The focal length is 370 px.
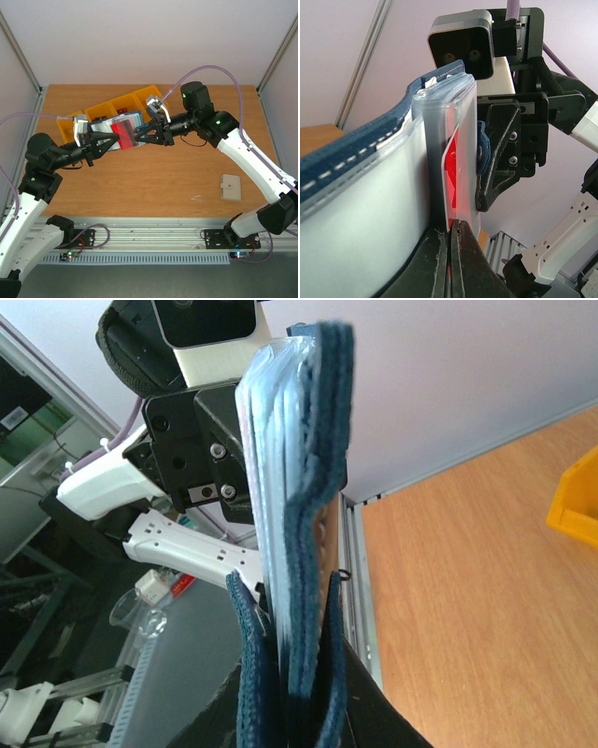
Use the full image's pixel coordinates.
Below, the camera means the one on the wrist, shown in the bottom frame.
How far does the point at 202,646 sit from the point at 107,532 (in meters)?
0.337

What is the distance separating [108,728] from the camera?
693 millimetres

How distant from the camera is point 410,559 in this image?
56.5cm

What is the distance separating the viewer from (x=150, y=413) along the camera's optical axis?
0.169 metres

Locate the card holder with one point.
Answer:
(308,468)

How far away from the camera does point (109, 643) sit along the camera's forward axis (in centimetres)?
268.1

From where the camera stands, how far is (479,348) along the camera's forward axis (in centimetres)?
57.0

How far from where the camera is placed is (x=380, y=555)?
605 mm

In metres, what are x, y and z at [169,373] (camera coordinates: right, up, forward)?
(-0.081, 0.094, 0.231)

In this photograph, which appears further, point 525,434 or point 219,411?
point 525,434

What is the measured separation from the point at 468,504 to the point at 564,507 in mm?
150

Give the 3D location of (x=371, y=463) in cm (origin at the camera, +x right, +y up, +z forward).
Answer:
(14.9, 11.6, 73.0)

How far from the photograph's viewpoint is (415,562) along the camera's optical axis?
555mm

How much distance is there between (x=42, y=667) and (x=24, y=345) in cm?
331.8

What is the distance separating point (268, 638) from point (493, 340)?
64.8cm

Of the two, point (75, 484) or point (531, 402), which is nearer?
point (75, 484)

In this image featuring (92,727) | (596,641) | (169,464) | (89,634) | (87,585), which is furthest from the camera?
(87,585)

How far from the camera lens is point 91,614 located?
10.437 feet
